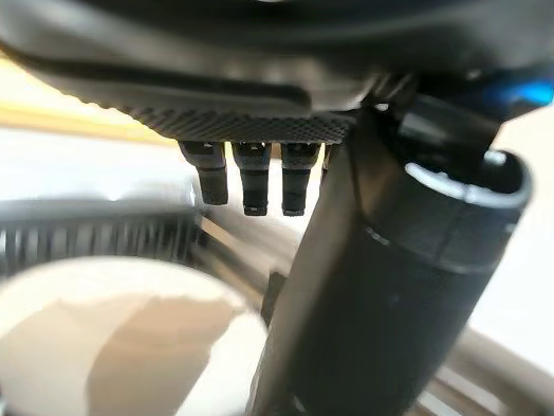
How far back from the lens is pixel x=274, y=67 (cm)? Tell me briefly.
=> The camera is 5.0 cm from pixel x=274, y=67.
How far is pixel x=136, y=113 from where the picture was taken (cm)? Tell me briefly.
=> It's roughly 6.6 cm from the lens.
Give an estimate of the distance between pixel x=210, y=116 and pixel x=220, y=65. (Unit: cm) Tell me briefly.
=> It comes to 1.7 cm.
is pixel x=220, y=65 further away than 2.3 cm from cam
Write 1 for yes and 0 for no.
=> 1
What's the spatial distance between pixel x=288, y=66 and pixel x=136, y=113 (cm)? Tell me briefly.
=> Somewhere around 3.3 cm.
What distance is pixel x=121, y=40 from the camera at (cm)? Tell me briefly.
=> 4.7 cm, roughly.
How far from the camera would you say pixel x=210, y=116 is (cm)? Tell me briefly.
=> 6.7 cm or so.
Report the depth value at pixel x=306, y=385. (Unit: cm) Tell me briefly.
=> I'd estimate 6.4 cm.
